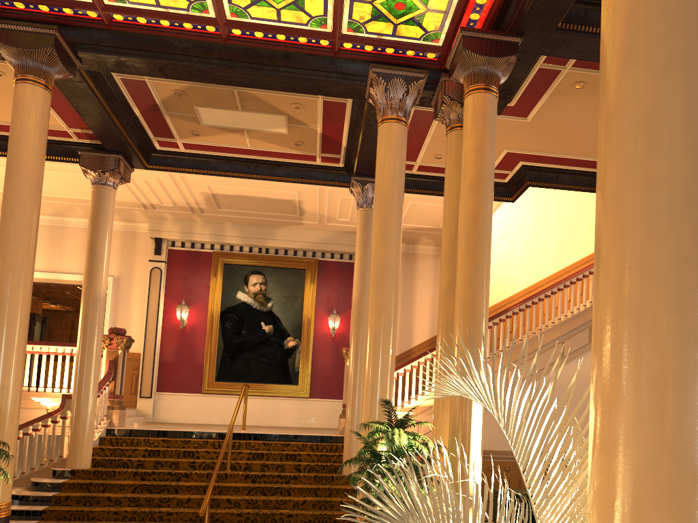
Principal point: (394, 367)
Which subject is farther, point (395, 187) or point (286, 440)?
point (286, 440)

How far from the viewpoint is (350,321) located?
14.8m

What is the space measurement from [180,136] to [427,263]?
7.42 meters

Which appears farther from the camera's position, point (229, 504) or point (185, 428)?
point (185, 428)

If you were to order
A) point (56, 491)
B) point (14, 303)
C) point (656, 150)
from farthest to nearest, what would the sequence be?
point (56, 491) → point (14, 303) → point (656, 150)

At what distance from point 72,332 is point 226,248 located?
7.99 meters

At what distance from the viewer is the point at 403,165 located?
6.87 metres

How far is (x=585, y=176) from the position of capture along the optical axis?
398 inches

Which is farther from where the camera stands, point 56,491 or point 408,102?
point 56,491

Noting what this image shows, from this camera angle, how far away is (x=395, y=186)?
22.2 ft

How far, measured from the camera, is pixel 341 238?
14.5 metres

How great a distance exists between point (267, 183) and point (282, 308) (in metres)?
3.72

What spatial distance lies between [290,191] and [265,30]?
17.6ft

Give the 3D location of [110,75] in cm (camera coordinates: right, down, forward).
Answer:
(-373, -376, 764)

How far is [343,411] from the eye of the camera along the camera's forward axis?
11.0 meters

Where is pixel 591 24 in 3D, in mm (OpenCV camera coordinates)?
(1932, -3466, 5997)

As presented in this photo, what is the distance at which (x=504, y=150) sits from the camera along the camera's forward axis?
9.39m

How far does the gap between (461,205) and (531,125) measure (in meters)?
3.29

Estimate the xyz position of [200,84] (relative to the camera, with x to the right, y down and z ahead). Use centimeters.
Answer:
(-261, -371, 778)

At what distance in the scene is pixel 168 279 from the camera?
14.2m

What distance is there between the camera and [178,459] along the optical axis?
9709 mm

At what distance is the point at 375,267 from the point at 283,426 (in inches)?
330

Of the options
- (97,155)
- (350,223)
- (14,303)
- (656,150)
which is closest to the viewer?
(656,150)
